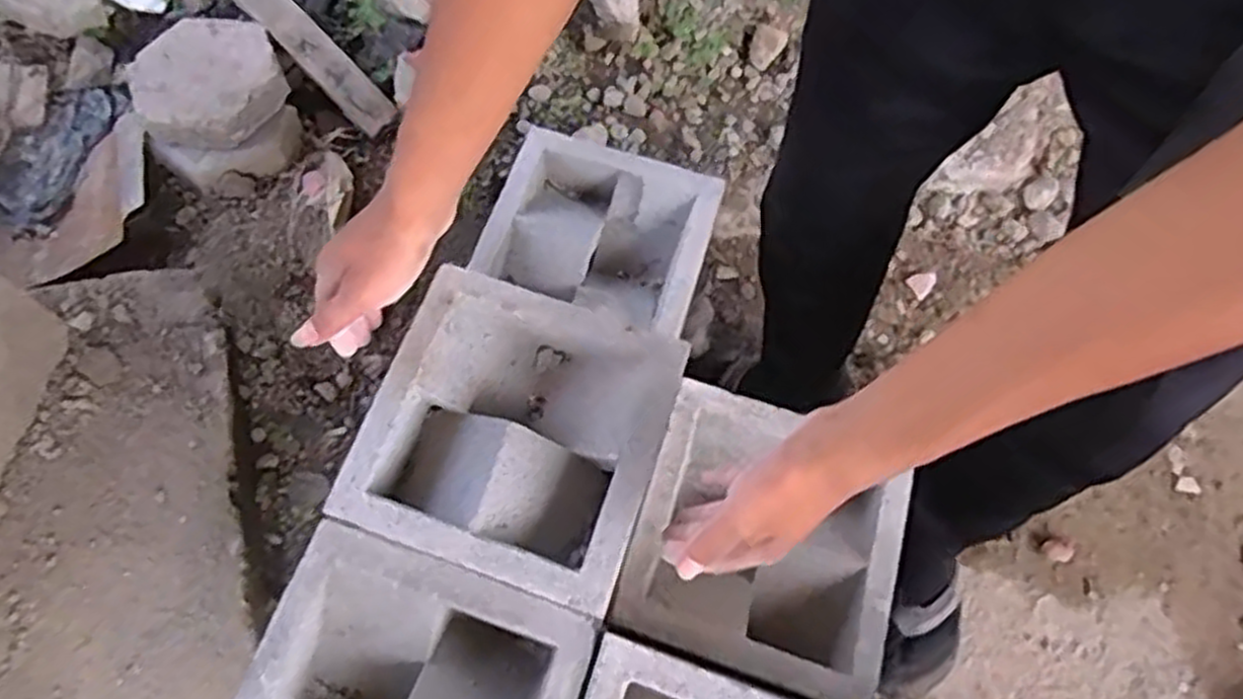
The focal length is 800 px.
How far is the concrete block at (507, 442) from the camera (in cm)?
58.8
